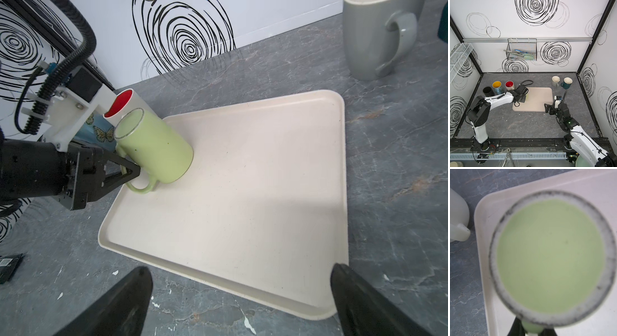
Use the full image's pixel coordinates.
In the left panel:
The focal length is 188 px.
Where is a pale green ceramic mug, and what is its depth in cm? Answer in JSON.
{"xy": [157, 146], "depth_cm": 28.9}
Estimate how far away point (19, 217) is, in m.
0.556
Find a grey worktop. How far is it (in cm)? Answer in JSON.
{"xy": [413, 174], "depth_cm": 19.3}
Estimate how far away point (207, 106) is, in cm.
41.6
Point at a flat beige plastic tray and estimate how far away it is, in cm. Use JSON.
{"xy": [240, 189], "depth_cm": 26.7}
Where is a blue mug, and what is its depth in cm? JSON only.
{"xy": [100, 133], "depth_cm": 43.9}
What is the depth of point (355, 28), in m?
0.224
